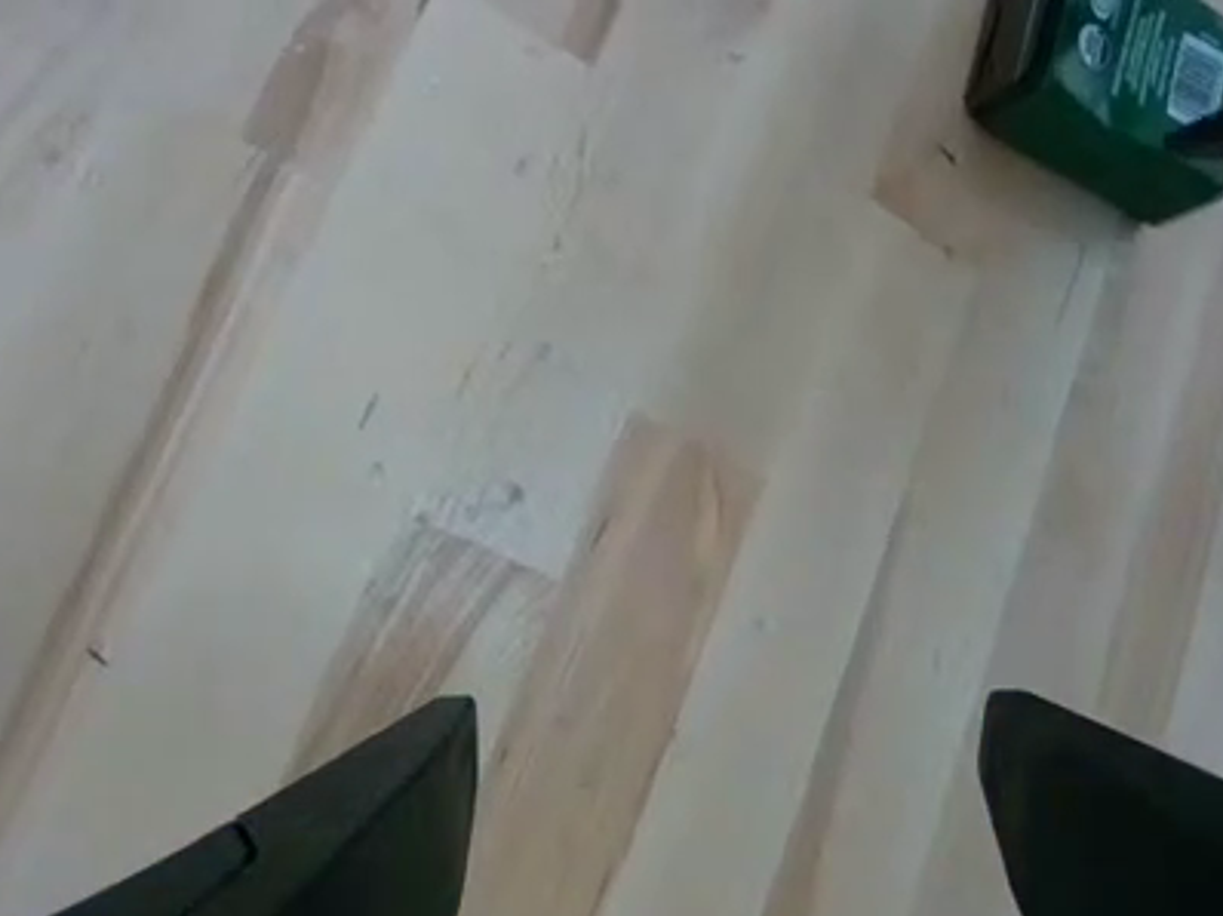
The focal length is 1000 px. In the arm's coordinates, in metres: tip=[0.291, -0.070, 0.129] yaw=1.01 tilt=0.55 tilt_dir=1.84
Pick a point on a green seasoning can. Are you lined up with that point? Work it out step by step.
Green seasoning can: pixel (1104, 69)
Where the gripper would land: (462, 665)
Offset right in the image ≈ 0.183 m
Offset up in the image ≈ 0.171 m
Image right, in the arm's axes = (cos(yaw), sin(yaw)) = (cos(1.01), sin(1.01)) = (0.532, 0.847)
Image up, in the arm's axes = (-sin(yaw), cos(yaw)) = (-0.847, 0.532)
Move = offset right * image right + offset up * image up = 0.183 * (0.532, 0.847) + 0.171 * (-0.847, 0.532) = (-0.047, 0.246) m
Goal = tip + move = (0.291, -0.070) + (-0.047, 0.246) = (0.244, 0.176) m
Distance to move = sqrt((-0.047)^2 + 0.246^2) = 0.250 m
Lined up (within 0.02 m)? 0.250 >= 0.02, so no
